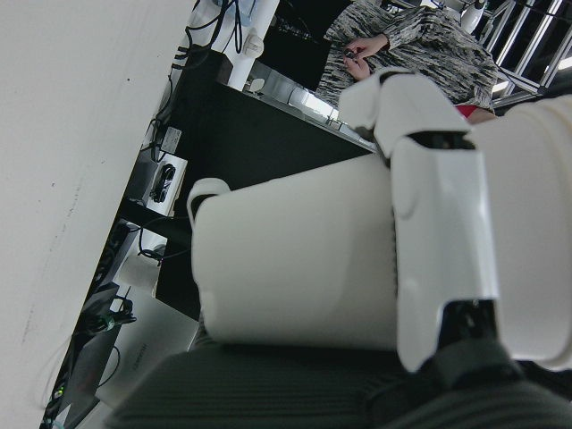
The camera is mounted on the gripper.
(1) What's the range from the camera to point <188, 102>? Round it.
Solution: 84 cm
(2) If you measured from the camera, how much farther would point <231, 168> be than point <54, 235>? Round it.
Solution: 27 cm
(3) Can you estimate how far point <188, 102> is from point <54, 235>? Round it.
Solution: 42 cm
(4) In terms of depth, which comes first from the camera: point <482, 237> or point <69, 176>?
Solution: point <482, 237>
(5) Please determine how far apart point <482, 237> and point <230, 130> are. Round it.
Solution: 72 cm
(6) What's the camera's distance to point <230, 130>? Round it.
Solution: 76 cm
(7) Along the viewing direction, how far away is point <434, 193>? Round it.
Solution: 8 cm
